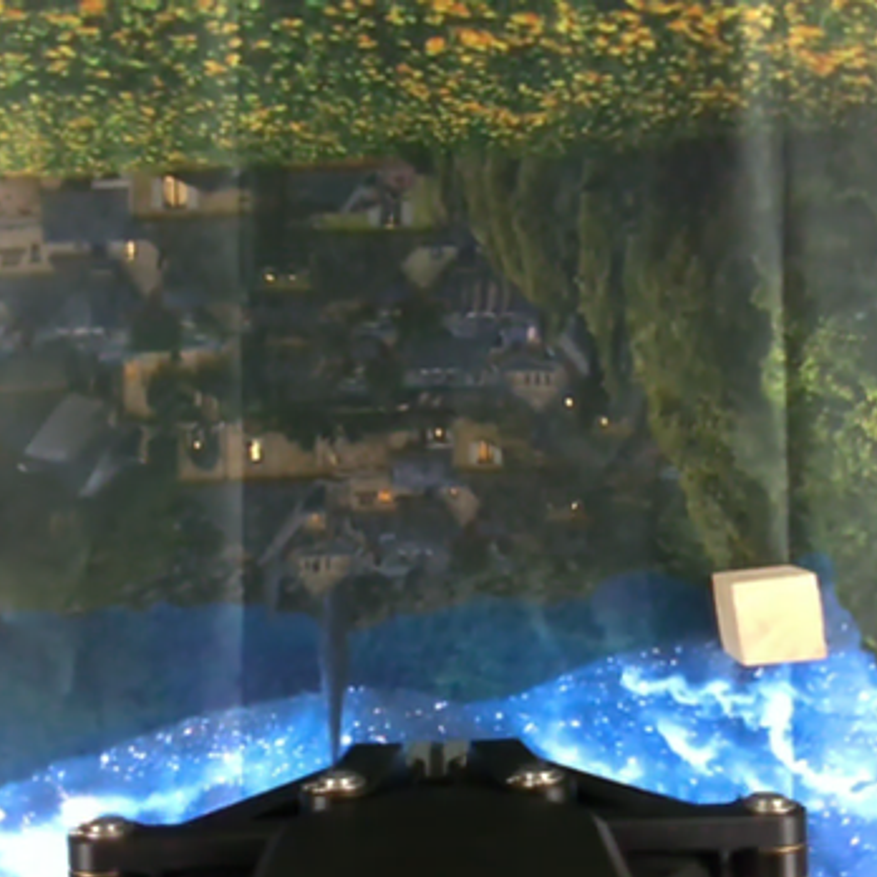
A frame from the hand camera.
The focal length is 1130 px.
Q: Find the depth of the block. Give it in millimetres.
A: about 395 millimetres
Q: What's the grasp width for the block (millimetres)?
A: about 34 millimetres
